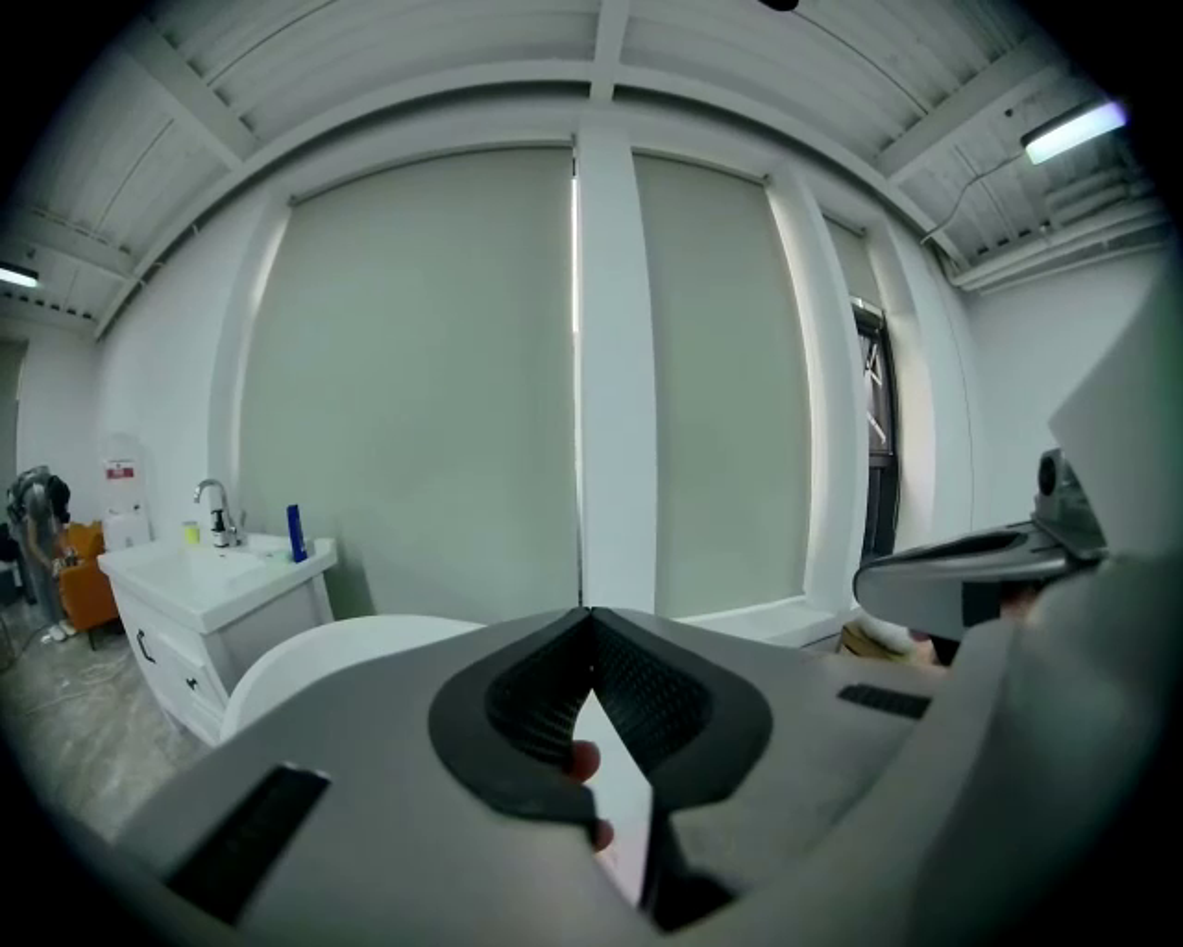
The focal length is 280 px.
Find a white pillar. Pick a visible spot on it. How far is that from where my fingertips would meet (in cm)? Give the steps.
Where the fingertips would meet: pixel (609, 603), depth ≈ 11.0 cm
White pillar: pixel (605, 372), depth ≈ 77.3 cm
Ahead = object depth − fingertip depth = 77.3 − 11.0 = 66.3 cm
Right of the fingertips ≈ 3.6 cm
Down from the fingertips ≈ -34.7 cm
Total distance = √(ahead² + right² + down²) = √(66.3² + 3.6² + (-34.7)²) = 74.9 cm
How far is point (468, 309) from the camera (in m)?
0.847
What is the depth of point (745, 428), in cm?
97.5
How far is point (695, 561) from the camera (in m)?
0.976
